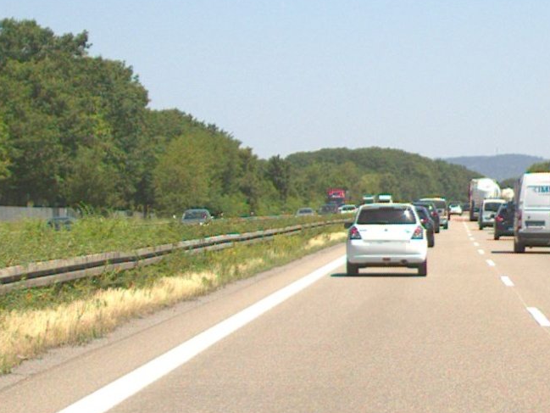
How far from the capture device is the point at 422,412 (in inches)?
810

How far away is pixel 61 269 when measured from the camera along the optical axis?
121 feet

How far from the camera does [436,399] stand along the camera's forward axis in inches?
872

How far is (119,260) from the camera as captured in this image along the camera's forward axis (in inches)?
1687

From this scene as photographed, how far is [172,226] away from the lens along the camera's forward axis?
49.5 meters

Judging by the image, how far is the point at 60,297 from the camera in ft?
116

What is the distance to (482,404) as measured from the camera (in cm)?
2157

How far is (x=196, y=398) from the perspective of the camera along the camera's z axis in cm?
2244

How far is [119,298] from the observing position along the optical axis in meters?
38.0

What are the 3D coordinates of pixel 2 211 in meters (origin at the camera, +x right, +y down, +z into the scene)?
(-3.31, 0.06, 35.51)
